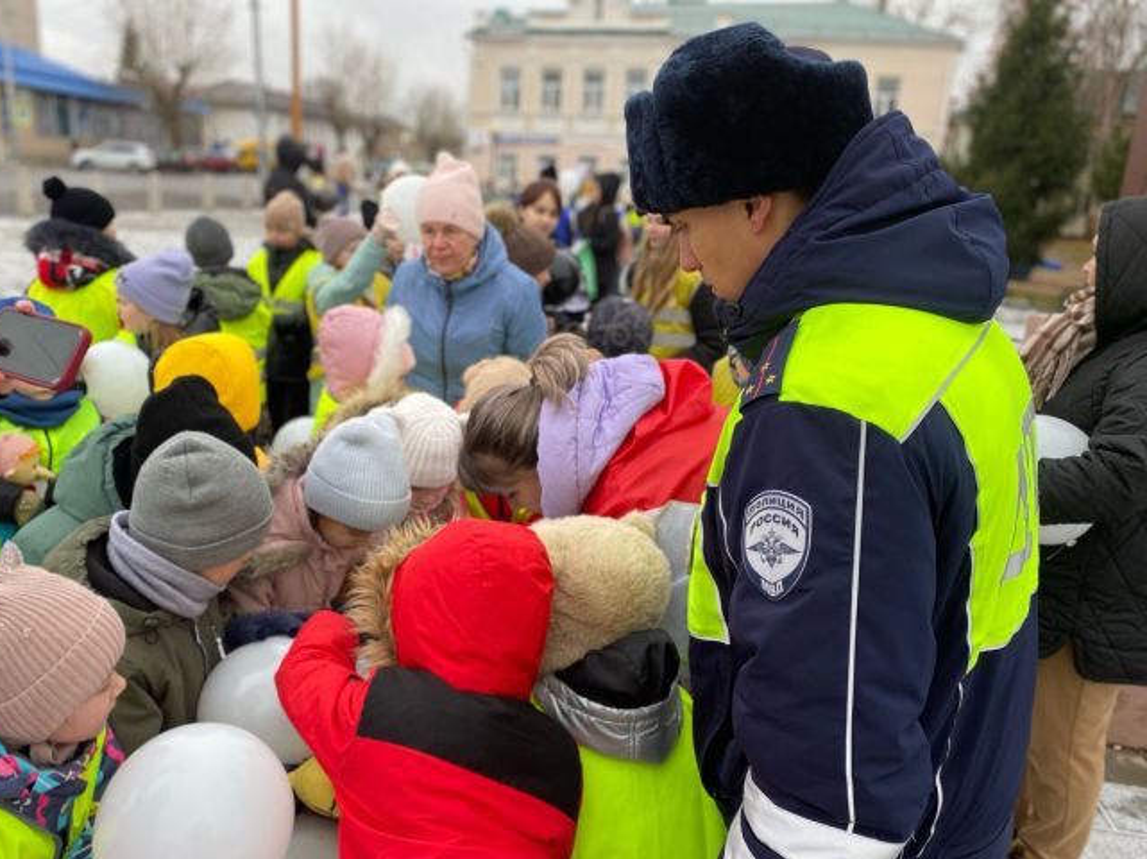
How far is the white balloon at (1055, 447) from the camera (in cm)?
227.9
